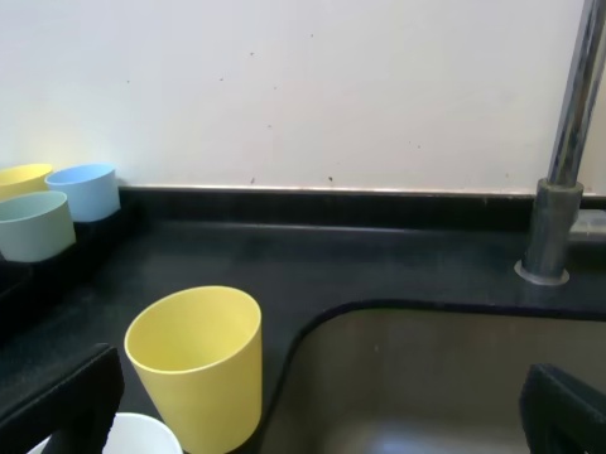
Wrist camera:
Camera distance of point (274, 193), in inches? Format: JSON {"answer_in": 21.0}
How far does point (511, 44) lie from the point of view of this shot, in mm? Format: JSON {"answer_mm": 419}
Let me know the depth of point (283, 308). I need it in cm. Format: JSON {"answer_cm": 40.0}
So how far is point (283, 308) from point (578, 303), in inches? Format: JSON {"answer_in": 10.8}
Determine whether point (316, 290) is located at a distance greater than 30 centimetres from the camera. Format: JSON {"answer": true}
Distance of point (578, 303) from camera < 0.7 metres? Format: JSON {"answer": true}
